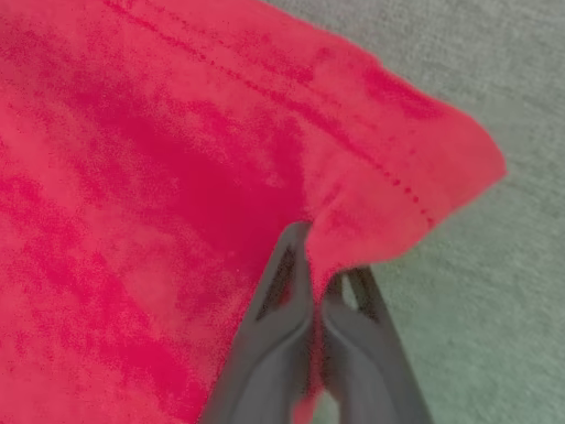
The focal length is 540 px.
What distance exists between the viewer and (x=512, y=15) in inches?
5.30

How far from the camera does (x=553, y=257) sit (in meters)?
0.135

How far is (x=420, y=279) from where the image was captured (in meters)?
0.137

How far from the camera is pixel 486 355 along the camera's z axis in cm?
13.7

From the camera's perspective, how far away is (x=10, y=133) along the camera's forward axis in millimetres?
135

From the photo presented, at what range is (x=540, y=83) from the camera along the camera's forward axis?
134mm

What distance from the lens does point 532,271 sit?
0.444 feet
